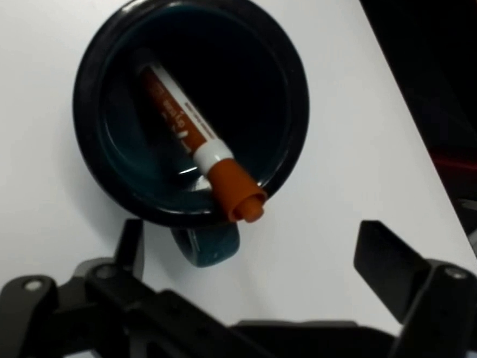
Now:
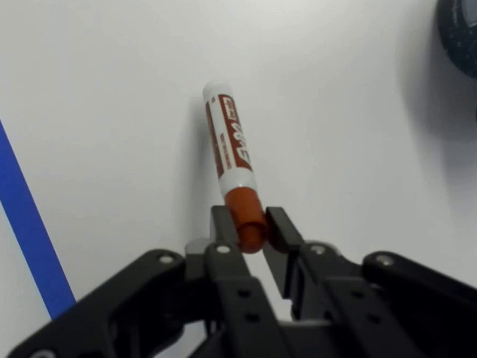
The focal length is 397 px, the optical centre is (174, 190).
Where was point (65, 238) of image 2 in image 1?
out of view
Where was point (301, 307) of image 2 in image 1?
on the gripper
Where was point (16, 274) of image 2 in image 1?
out of view
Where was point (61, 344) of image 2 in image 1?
on the gripper
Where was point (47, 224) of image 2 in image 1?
out of view
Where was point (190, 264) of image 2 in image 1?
on the gripper
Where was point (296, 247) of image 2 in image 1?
on the gripper
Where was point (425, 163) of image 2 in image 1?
hidden
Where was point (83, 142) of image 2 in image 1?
out of view
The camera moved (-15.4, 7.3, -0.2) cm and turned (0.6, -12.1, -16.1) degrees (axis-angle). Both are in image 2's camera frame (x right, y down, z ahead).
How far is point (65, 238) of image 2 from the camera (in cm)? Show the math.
Match in image 1: out of view, so can't triangulate
Estimated depth ≈ 29.4 cm
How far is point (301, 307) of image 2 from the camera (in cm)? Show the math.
Match in image 1: it moves with the camera, so can't triangulate
Estimated depth ≈ 12.5 cm
